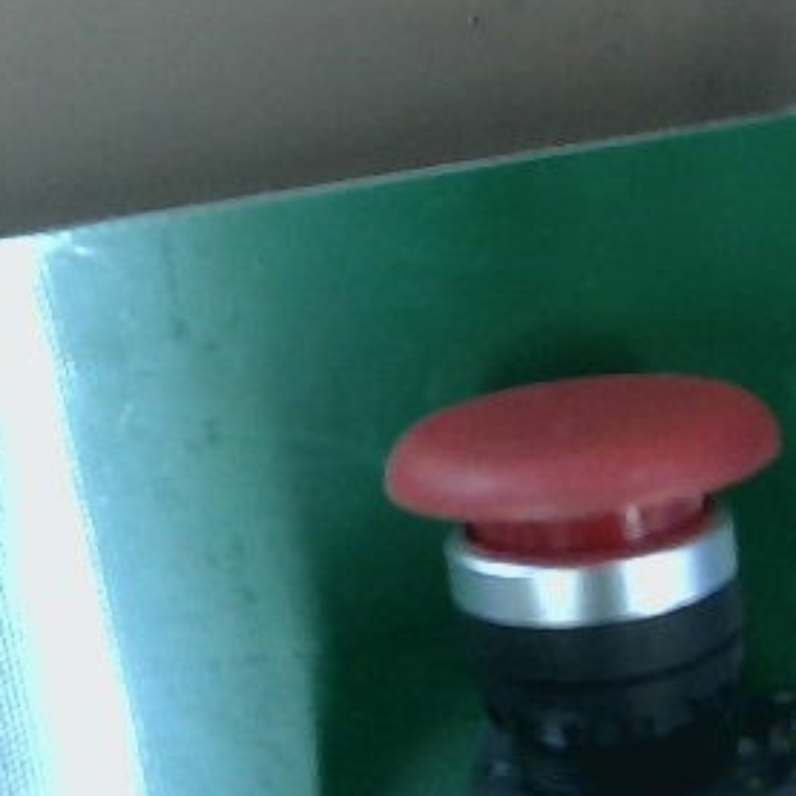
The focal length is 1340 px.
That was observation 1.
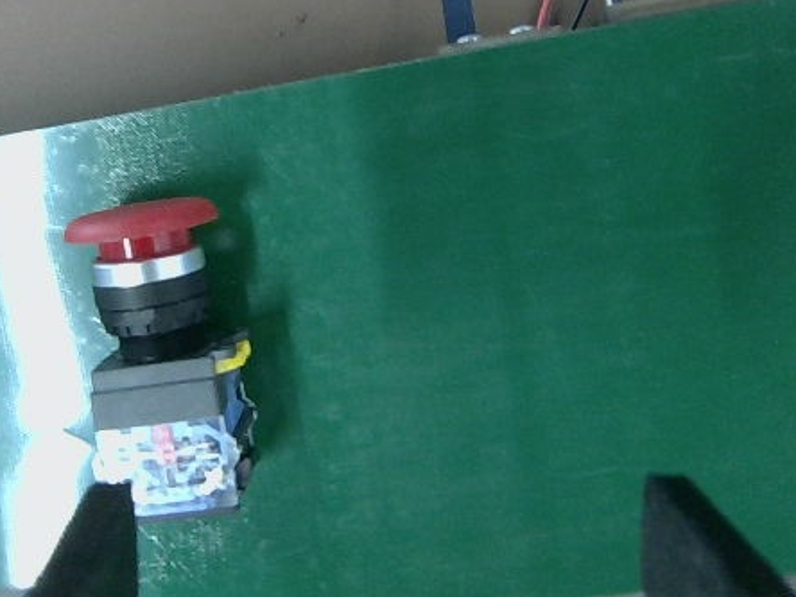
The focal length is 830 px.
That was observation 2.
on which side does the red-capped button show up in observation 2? left
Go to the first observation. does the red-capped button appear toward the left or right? right
